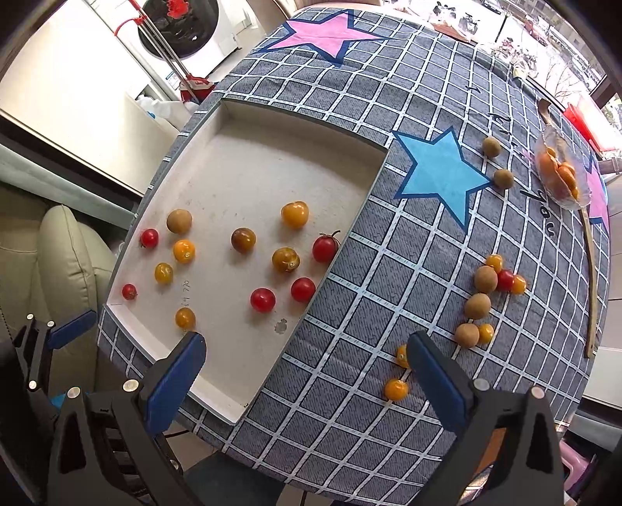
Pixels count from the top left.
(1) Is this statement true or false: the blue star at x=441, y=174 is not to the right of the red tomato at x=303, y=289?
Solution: false
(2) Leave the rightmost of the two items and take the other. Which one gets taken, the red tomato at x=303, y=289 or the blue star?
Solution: the red tomato
